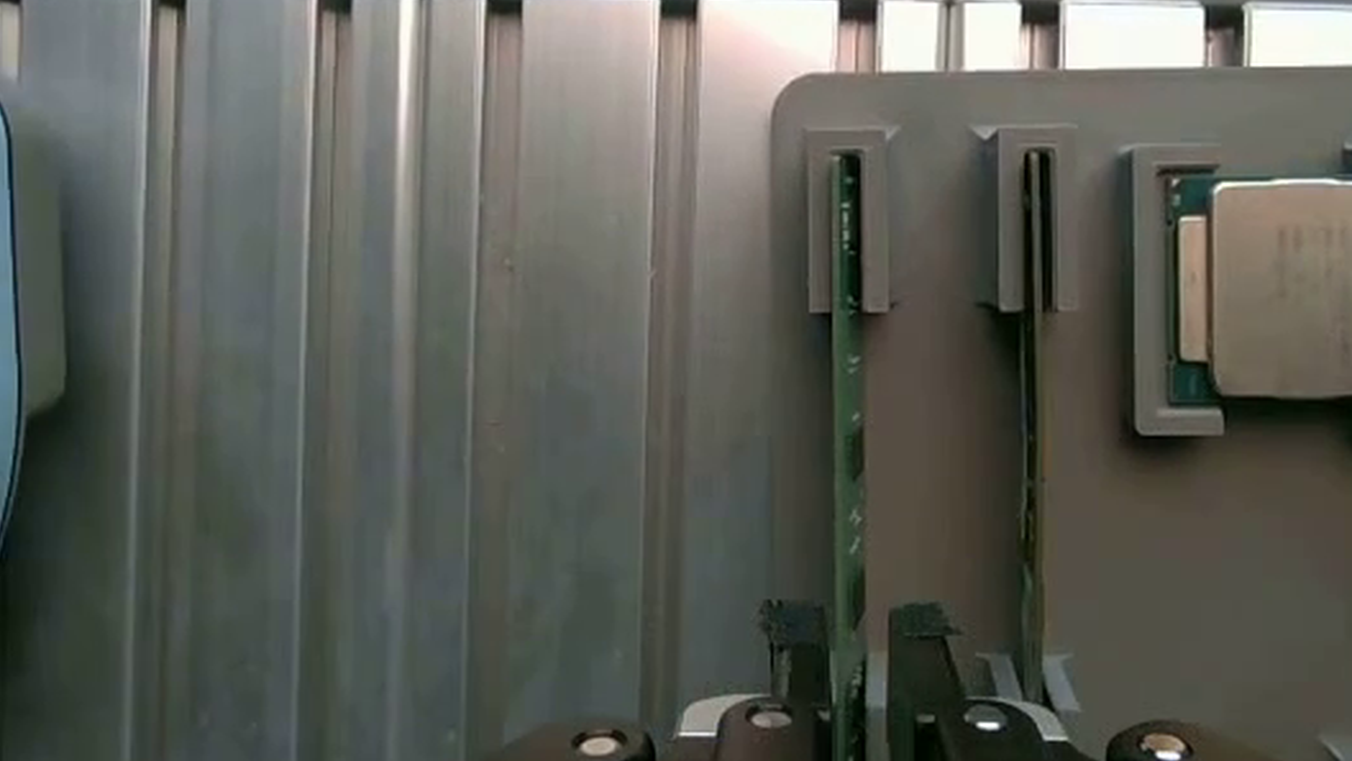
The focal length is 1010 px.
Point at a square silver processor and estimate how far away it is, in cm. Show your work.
Location: (1309, 321)
Edges: (1307, 180), (1307, 398)
Apparent size = 398 - 180 = 218 px
True size ≈ 4.3 cm
Distance = focal length · true size / apparent size = 1010 · 4.3 / 218 = 19.9 cm
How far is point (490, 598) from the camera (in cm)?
22.6
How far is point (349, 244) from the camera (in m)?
0.229
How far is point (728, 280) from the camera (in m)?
0.223
